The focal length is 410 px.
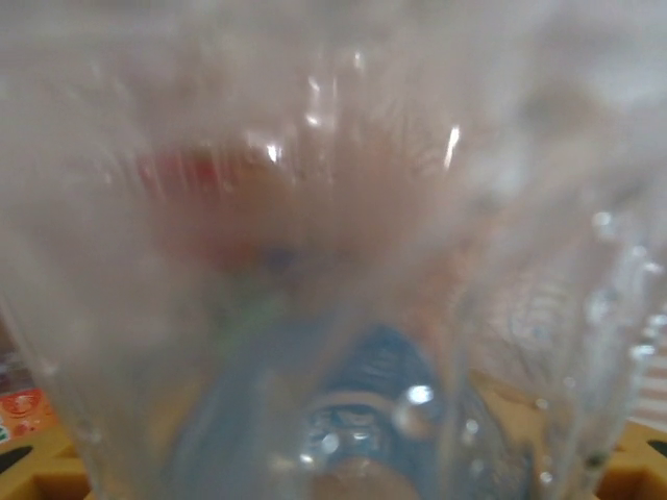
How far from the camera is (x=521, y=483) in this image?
0.059 m

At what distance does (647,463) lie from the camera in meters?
0.056

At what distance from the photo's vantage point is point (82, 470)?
0.059 metres
